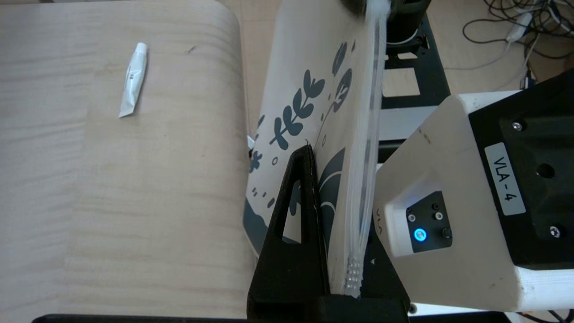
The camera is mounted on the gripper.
Query: camera to the tube near (133, 80) distance pls
Use cm. Format: JSON
Result: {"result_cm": 25.8}
Query: camera to pixel (160, 23) distance pls
Use cm. Format: JSON
Result: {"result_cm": 28.4}
Query: camera to pixel (195, 147) distance pls
Use cm. Format: JSON
Result: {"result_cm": 24.6}
Query: camera to pixel (59, 225) distance pls
Use cm. Format: JSON
Result: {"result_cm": 21.8}
Query: camera to pixel (137, 206) distance pls
Use cm. Format: JSON
Result: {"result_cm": 22.6}
Query: camera to pixel (232, 203) distance pls
Use cm. Format: JSON
Result: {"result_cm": 23.9}
Query: Is pixel (544, 286) farther from the camera than pixel (551, 38)? Format: JSON
Result: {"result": false}
